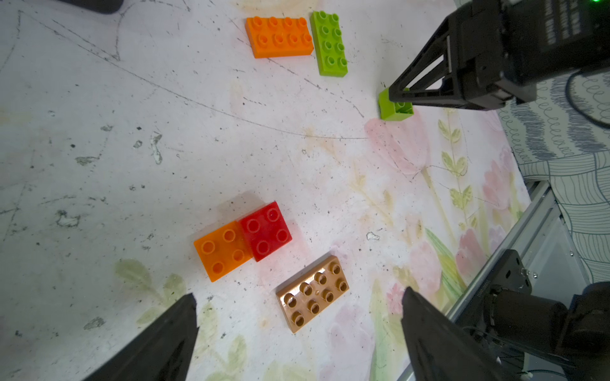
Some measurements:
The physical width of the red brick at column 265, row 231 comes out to 0.03 m.
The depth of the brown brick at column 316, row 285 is 0.19 m.
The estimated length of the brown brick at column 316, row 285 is 0.06 m.
